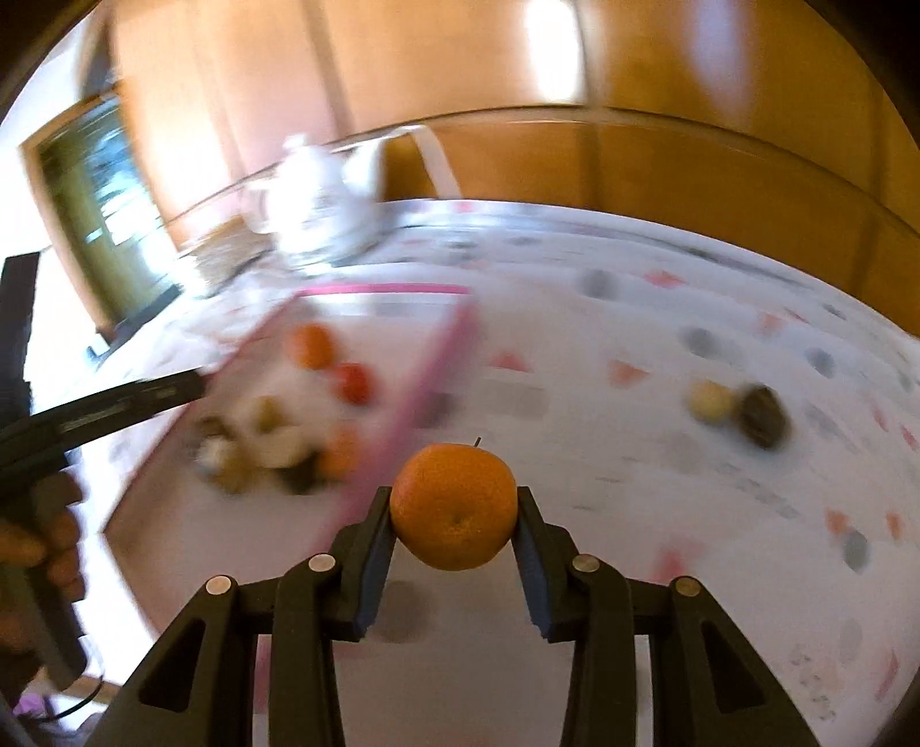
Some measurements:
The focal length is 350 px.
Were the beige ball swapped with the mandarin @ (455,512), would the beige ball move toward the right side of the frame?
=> no
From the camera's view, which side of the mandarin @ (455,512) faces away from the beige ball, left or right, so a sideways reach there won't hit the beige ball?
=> left
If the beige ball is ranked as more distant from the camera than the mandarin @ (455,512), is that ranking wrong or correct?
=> correct
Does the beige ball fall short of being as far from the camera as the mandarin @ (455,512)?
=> no
